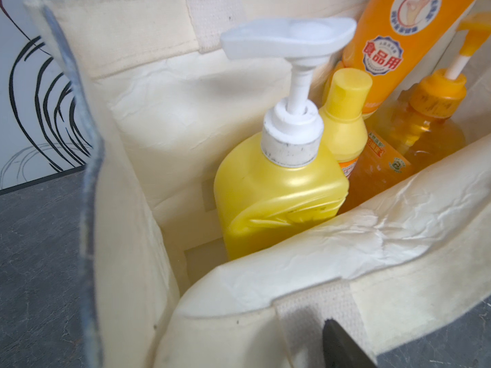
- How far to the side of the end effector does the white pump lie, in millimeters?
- 19 mm right
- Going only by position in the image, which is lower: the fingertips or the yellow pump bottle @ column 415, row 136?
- the fingertips
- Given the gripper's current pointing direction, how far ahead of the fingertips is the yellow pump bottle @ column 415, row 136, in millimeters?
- 154 mm
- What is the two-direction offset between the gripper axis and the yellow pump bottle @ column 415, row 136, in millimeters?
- 154 mm right, then 41 mm up
